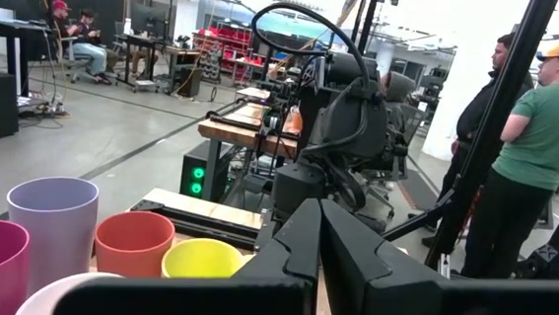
For the log: distance between point (13,140) and point (196,18)? I need it in meters. Leave out the unit.
3.33
Compute the depth of point (90,211) in camera coordinates. I need it in meters. Leave out the unit.
0.34
Now find how far point (113,137) is from point (33,172). I need it in meters. Leave out the unit.
1.08
